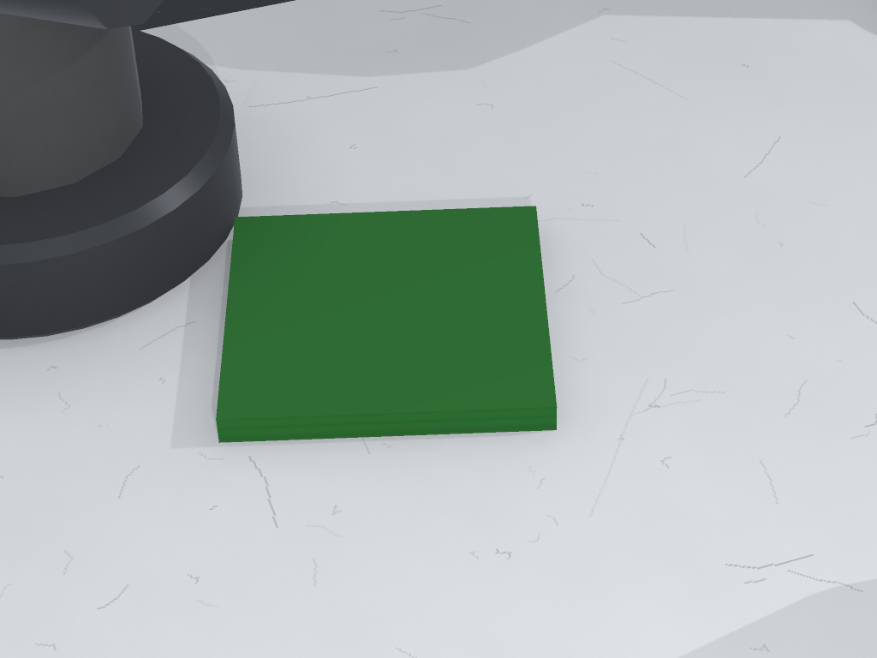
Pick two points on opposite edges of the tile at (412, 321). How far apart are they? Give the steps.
True size ≈ 9.4 cm
Edge pixels: (224, 329), (547, 317)
Size in pixels = √((547 - 224)² + (329 - 317)²) = 323 px
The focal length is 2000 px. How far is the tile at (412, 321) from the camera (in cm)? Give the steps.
Distance = focal length · true size / size in pixels = 2000 · 9.4 / 323 = 58.2 cm
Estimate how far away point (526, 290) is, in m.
0.59
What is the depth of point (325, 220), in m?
0.62
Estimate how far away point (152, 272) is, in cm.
59.8
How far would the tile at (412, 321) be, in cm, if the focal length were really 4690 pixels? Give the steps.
Distance = focal length · true size / size in pixels = 4690 · 9.4 / 323 = 136.5 cm
